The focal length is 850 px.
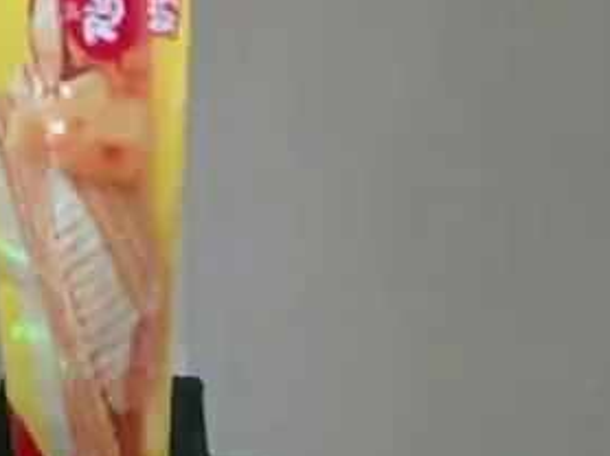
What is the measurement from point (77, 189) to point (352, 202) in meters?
0.24

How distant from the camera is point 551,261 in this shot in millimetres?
376

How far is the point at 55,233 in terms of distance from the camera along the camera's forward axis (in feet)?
0.34

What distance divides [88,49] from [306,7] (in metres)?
0.22

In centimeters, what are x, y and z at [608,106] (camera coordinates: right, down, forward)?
(11.7, -4.9, 35.5)

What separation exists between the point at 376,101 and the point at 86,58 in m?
0.24

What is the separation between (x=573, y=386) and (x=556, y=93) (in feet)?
0.45

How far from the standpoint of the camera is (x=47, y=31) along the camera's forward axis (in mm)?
92

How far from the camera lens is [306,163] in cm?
32.5

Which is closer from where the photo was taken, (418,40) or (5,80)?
(5,80)

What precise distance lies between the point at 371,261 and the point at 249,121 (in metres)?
0.08

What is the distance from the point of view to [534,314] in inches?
15.12

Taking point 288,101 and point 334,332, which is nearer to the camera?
point 288,101

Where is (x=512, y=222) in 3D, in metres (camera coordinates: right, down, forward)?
(0.081, -0.003, 0.363)

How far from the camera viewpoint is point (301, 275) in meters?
0.34

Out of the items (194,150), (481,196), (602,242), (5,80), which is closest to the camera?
(5,80)

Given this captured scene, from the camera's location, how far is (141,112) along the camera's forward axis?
0.10 metres

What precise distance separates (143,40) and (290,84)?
21.7cm

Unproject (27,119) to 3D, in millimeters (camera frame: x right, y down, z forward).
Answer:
(-33, -13, 97)

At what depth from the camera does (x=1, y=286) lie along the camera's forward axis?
0.362 feet

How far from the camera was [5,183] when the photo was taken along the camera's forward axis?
4.00 inches

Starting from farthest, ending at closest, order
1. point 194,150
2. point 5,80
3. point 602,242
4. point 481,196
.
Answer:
1. point 602,242
2. point 481,196
3. point 194,150
4. point 5,80

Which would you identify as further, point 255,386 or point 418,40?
point 255,386
